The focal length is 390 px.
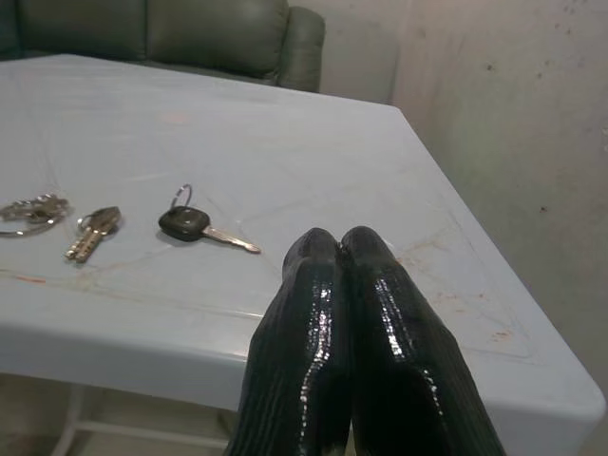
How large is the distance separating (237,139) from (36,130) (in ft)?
0.722

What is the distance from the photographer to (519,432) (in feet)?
0.619

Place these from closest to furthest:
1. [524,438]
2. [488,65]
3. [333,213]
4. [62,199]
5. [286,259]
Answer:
[286,259] → [524,438] → [62,199] → [333,213] → [488,65]

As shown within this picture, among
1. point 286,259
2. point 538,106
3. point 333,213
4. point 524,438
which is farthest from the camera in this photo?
point 538,106

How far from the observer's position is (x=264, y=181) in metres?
0.387

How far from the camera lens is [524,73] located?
0.816 metres

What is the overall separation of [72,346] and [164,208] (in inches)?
5.46

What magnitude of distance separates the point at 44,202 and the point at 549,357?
34.8 centimetres

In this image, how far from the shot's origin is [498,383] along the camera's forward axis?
7.79 inches

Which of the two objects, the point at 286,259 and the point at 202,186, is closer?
the point at 286,259

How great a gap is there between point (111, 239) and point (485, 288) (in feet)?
0.864

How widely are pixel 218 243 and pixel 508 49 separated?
2.910 feet

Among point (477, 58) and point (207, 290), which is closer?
point (207, 290)

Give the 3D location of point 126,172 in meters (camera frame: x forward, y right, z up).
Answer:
(0.358, -0.164, 0.046)

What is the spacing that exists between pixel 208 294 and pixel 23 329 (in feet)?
0.302

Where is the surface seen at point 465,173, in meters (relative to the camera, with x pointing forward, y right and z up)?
(0.967, 0.407, 0.123)

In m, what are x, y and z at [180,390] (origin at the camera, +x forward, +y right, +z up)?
(0.197, -0.063, -0.086)

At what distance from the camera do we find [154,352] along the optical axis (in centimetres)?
18.9

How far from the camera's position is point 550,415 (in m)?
0.187

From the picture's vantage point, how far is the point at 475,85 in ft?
3.220

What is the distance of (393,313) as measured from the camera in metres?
0.065

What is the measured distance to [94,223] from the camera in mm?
267
